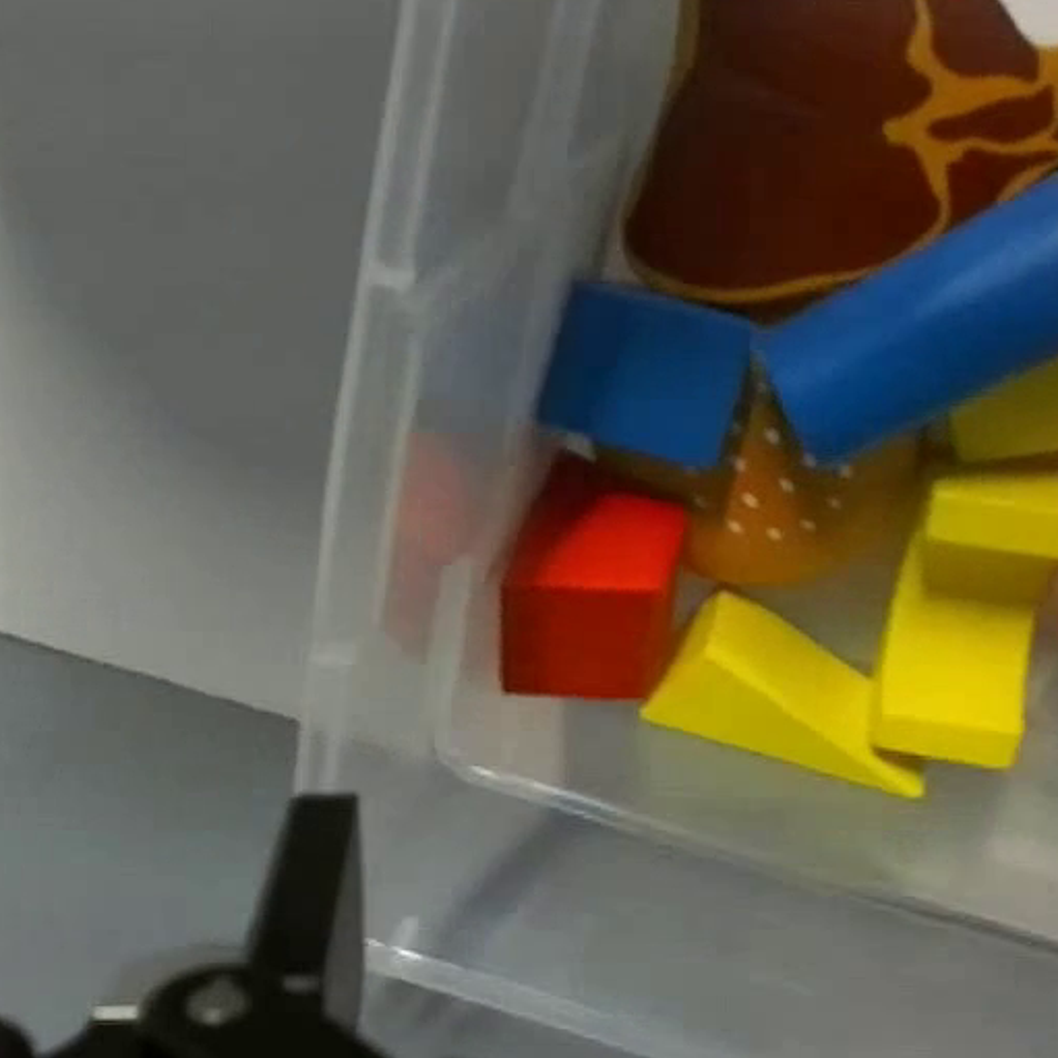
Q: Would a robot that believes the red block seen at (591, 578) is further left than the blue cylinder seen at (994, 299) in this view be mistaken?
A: no
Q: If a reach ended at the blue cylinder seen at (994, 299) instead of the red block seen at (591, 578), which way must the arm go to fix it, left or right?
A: left
